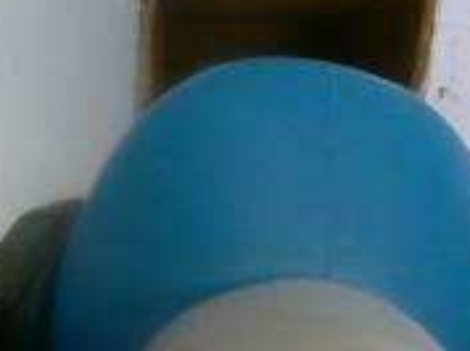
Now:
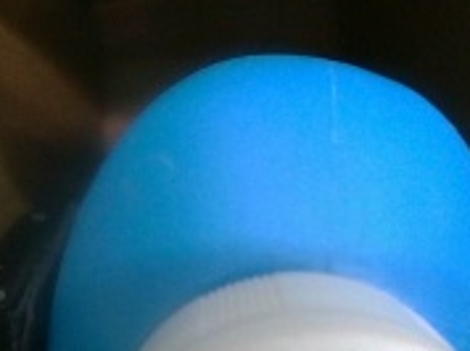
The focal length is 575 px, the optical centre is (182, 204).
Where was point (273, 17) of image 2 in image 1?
[277, 41]
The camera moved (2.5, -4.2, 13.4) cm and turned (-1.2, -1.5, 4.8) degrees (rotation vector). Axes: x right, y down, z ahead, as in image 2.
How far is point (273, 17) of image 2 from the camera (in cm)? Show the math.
Same point in image 1: (277, 41)
Lens distortion: small
With the camera's turn undone = (277, 41) rotated by (1.2, 1.5, -4.8) degrees = (279, 19)
Parallax in x = 279 - 273 = 6 px, too small to triangulate
Estimated depth ≈ 21.2 cm
